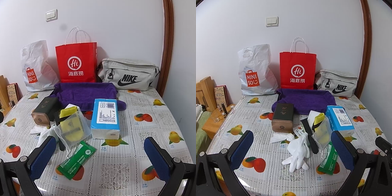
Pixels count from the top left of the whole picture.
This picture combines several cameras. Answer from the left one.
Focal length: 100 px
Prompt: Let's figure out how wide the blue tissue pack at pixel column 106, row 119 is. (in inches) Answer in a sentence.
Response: Measured across, the blue tissue pack at pixel column 106, row 119 comes to 3.4 in.

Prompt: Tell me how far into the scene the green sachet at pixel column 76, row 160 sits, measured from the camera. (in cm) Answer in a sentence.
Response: Measured from the camera, the green sachet at pixel column 76, row 160 is 26.9 cm away.

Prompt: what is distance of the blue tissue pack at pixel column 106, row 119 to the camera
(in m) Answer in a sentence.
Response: The camera sees the blue tissue pack at pixel column 106, row 119 at a depth of 0.332 m.

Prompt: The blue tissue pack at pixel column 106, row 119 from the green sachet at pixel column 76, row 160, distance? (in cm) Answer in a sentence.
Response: From the blue tissue pack at pixel column 106, row 119 to the green sachet at pixel column 76, row 160 it is 16.0 cm.

